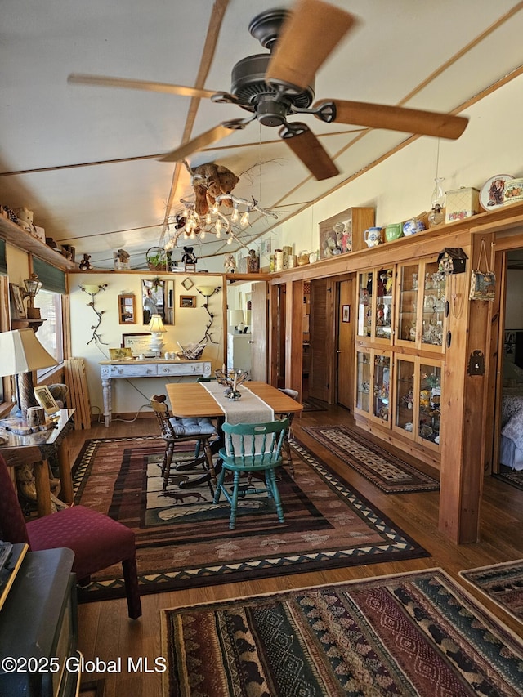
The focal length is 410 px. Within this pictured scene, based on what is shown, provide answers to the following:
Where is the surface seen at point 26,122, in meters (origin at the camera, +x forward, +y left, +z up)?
(2.11, 1.20, 1.15)

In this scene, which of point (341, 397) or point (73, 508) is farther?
point (341, 397)

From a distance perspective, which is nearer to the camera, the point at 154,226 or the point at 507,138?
the point at 507,138

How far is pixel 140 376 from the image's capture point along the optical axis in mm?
5641

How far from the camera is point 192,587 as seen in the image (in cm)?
230

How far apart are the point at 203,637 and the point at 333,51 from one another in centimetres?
248

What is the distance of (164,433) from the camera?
3.63m

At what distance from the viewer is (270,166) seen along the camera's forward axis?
395cm

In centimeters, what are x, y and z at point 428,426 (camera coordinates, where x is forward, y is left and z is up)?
(418, -169, -79)

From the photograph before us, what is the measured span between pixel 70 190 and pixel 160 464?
2.62 metres

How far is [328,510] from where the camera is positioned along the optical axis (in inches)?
125

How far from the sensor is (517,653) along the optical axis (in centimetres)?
186

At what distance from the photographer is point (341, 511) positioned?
3172mm

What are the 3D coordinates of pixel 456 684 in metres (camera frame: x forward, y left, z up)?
(1.71, -0.81, -1.39)

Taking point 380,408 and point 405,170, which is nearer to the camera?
point 405,170

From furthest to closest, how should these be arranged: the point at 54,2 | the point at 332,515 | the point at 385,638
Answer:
the point at 332,515, the point at 385,638, the point at 54,2

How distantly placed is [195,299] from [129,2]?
185 inches

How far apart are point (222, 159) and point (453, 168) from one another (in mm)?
1854

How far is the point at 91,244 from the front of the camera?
6.00 metres

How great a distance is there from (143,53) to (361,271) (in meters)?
3.87

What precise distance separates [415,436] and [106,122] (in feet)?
12.5

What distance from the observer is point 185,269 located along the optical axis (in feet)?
19.9

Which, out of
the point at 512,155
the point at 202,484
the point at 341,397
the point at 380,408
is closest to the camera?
the point at 512,155
